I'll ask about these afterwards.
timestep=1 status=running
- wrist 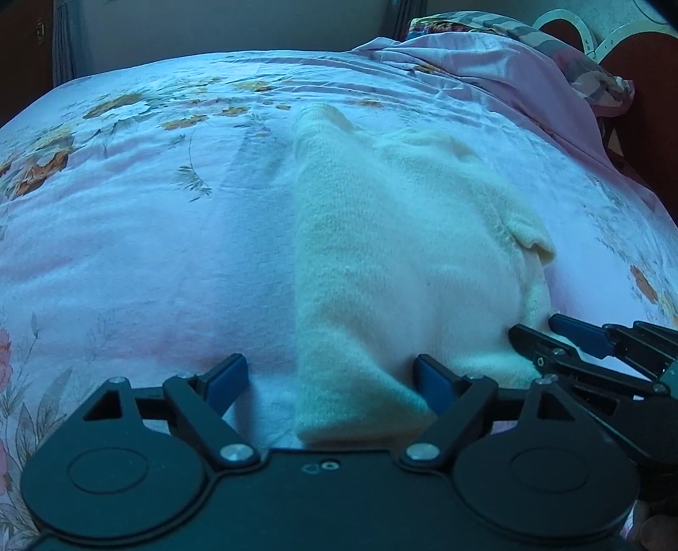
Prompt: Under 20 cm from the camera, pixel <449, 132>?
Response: Nope

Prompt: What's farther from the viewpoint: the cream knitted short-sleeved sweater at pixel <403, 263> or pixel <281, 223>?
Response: I'd go with pixel <281, 223>.

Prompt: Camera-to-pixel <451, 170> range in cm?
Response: 24.1 cm, roughly.

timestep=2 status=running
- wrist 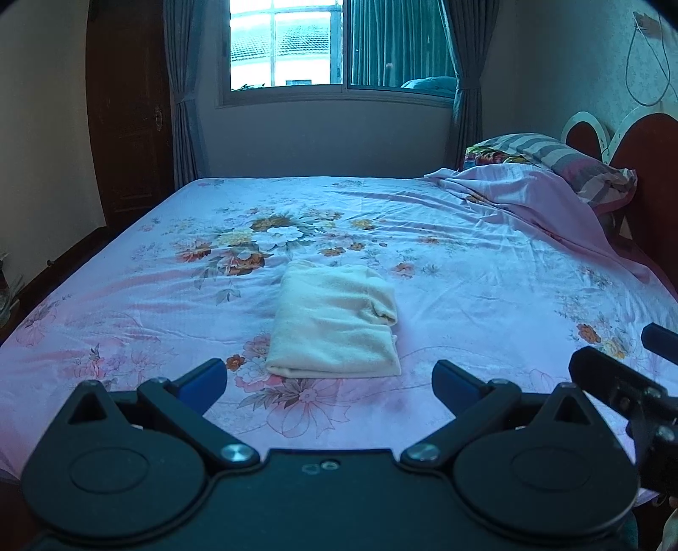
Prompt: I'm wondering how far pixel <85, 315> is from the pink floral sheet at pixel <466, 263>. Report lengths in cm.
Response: Best guess: 88.1 cm.

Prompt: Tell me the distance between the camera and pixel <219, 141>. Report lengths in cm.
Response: 197.0 cm.

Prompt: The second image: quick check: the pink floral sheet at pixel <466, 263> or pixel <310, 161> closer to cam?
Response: The pink floral sheet at pixel <466, 263> is closest.

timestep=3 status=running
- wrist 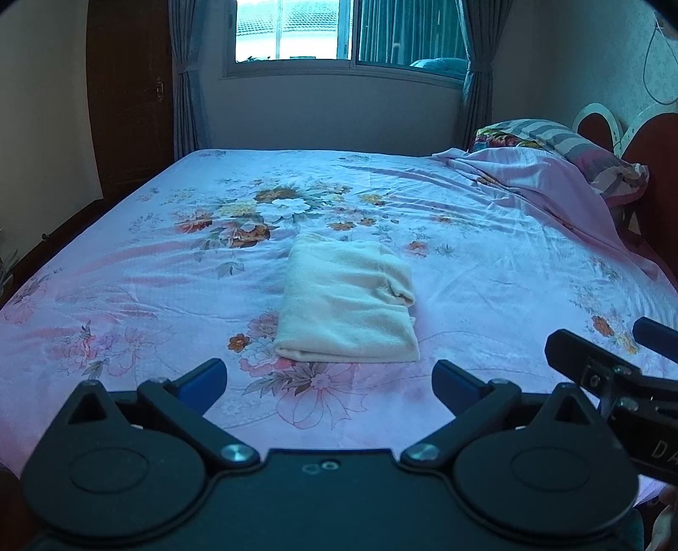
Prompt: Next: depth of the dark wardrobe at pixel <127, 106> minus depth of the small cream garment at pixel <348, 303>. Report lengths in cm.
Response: Around 130.7 cm deeper.

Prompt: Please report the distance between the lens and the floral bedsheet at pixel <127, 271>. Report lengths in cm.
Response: Roughly 54.1 cm.

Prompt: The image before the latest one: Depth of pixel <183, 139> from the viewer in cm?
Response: I'd say 182.4 cm.

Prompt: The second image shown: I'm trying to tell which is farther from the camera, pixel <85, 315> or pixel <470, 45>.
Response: Pixel <470, 45>.

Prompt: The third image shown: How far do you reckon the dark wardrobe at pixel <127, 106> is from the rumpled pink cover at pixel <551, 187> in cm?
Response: Roughly 268.0 cm.

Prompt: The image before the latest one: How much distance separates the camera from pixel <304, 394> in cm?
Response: Roughly 40.1 cm.

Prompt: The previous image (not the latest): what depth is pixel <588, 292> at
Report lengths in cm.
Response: 60.7 cm, roughly.

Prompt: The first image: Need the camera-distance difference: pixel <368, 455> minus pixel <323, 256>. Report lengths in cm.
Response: Around -10.1 cm, I think.

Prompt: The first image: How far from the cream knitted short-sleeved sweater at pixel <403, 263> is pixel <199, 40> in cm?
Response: My estimate is 182.4 cm.

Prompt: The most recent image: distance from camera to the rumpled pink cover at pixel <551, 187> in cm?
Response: 80.0 cm, roughly.

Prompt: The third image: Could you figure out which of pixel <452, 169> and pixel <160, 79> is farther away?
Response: Pixel <160, 79>, I'd say.

